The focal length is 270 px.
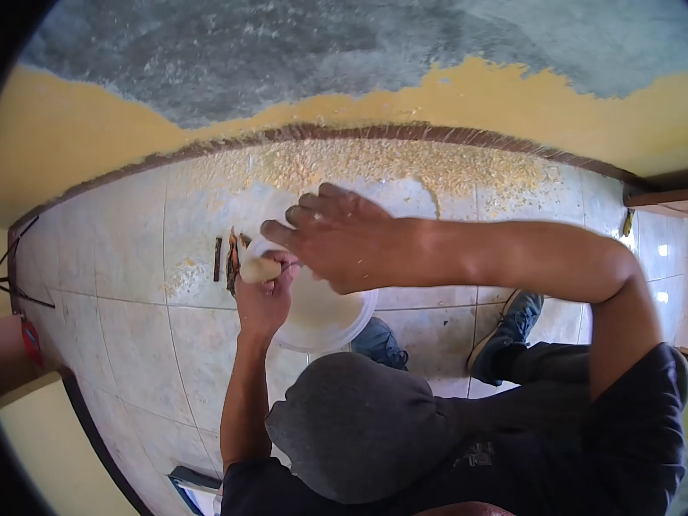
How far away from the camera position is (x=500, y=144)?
0.495 m

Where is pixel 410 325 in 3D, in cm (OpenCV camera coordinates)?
(14.6, 15.0, 56.4)

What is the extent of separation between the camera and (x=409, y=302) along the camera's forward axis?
56.0 cm

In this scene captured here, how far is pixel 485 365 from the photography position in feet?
1.595

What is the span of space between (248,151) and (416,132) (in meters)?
0.384

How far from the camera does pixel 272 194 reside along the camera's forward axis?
1.863ft

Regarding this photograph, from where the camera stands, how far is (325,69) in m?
0.294

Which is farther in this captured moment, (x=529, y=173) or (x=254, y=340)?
(x=529, y=173)

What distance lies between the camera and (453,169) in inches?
21.32

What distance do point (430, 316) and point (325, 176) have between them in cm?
38.7

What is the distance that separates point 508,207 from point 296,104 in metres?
0.520

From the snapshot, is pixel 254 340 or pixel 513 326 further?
pixel 513 326

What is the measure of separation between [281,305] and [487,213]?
1.612 ft

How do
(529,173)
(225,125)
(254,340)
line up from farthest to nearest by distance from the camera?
(529,173)
(225,125)
(254,340)

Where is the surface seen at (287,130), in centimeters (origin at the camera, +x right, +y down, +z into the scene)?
(-12.2, -26.3, 49.8)

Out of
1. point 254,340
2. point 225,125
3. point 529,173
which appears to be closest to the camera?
point 254,340

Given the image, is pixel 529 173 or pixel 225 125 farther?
pixel 529 173

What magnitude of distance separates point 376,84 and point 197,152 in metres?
0.452

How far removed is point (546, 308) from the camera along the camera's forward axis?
0.549m

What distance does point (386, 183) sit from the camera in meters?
0.554

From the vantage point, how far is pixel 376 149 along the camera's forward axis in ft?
1.802

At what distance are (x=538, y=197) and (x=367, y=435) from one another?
0.681 meters

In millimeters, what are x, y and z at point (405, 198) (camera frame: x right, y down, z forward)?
(131, -130, 552)
